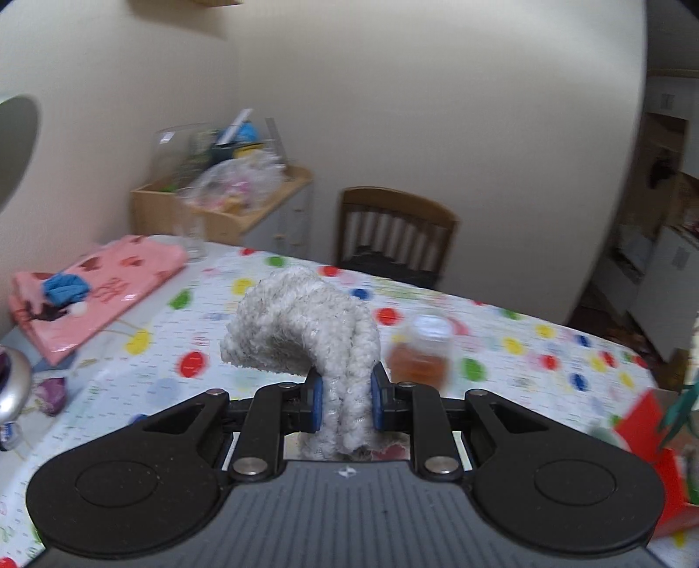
Question: What's the distance from my viewpoint to the surface at [601, 451] (centimeters)? Tell me briefly.
Answer: From the viewpoint of this photo, the surface at [601, 451] is 4.9 centimeters away.

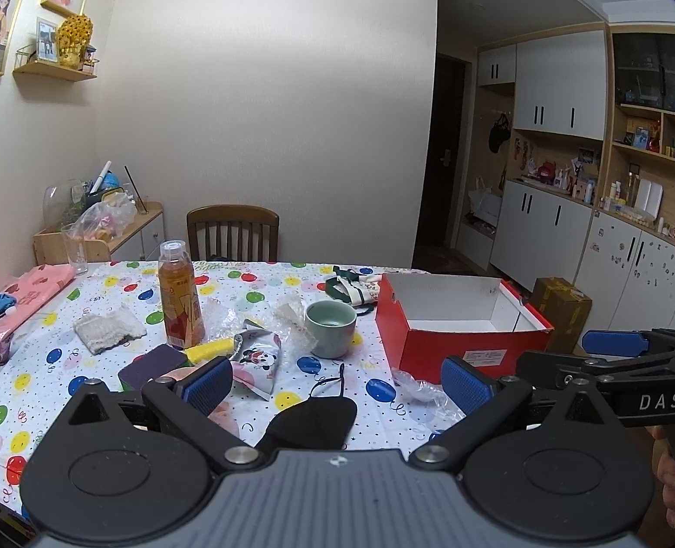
Question: What's the distance from my viewpoint to the surface at [426, 125] (centimeters)? Tell me briefly.
Answer: From the viewpoint of this photo, the surface at [426, 125] is 139.6 centimeters away.

